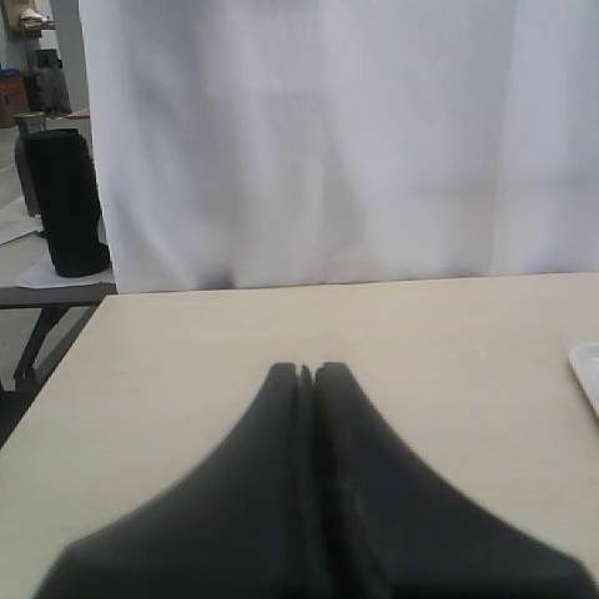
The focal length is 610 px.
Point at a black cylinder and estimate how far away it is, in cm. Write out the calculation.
Location: (60, 162)
Edges: (52, 131), (87, 274)
Span in the image = √((87 - 52)² + (274 - 131)²) = 147 px
Actual span ≈ 17.6 cm
Depth = focal length · actual span / span in the image = 610 · 17.6 / 147 = 73.0 cm
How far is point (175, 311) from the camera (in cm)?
65.3
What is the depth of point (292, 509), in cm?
6.7
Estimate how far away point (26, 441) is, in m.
0.47
